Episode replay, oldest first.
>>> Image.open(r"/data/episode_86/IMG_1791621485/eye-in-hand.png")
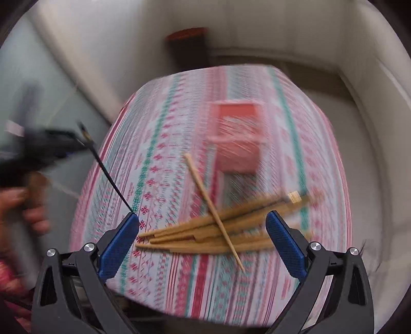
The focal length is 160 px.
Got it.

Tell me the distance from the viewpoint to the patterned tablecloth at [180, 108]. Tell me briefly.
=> Estimated at 36.1 cm.
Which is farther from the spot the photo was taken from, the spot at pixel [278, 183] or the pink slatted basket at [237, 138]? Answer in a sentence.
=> The spot at pixel [278, 183] is further.
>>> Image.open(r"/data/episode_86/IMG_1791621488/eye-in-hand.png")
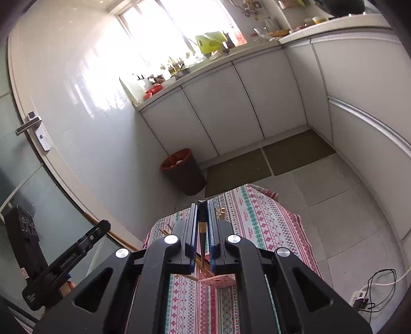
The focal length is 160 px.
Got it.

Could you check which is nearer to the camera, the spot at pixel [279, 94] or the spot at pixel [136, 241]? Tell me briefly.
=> The spot at pixel [136, 241].
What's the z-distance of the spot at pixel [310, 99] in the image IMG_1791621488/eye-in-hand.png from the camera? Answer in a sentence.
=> I'd say 79.9 cm.
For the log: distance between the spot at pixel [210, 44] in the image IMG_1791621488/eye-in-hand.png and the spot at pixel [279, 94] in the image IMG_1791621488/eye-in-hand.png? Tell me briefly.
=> Just about 69.3 cm.
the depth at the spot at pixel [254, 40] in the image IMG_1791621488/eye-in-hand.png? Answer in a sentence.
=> The spot at pixel [254, 40] in the image IMG_1791621488/eye-in-hand.png sits about 107.5 cm away.
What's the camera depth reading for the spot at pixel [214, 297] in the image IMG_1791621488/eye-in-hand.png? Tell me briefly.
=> About 32.5 cm.
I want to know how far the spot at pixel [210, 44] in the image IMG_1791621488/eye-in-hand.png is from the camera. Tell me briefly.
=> Roughly 99.7 cm.
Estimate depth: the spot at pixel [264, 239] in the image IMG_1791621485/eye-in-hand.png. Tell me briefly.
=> Estimated at 20.9 cm.
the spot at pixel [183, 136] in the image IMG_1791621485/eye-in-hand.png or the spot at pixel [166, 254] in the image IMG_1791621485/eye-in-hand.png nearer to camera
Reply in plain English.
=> The spot at pixel [166, 254] in the image IMG_1791621485/eye-in-hand.png, it seems.
